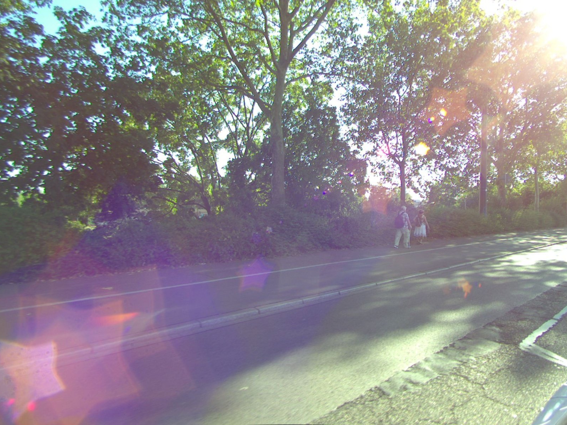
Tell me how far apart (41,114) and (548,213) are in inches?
1565

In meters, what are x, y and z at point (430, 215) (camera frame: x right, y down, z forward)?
(7.26, 0.16, 17.25)

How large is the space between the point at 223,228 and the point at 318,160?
186 inches

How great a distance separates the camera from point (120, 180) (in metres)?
10.9

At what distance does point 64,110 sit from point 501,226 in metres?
25.4

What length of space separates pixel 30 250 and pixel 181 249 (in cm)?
317

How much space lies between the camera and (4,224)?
275 inches

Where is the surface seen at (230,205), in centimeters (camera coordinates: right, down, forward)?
(-174, -23, 1158)

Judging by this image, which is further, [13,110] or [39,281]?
[13,110]

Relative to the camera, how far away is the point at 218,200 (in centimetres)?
1776

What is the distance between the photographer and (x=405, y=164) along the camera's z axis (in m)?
19.6

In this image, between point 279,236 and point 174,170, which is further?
point 174,170

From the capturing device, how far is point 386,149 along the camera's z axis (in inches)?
750

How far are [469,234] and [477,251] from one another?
8150 mm

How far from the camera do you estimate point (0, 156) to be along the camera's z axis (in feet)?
33.1

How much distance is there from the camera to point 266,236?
1064 centimetres

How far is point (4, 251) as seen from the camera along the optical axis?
6.95 metres

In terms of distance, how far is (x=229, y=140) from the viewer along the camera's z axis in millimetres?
26393

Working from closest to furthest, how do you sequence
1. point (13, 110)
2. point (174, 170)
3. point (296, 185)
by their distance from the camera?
point (13, 110)
point (296, 185)
point (174, 170)

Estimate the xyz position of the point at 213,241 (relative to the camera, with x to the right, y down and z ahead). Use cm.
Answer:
(-192, 75, 969)

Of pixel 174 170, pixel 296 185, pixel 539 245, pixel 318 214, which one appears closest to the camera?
pixel 318 214

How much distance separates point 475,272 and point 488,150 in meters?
23.4

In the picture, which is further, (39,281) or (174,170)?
(174,170)
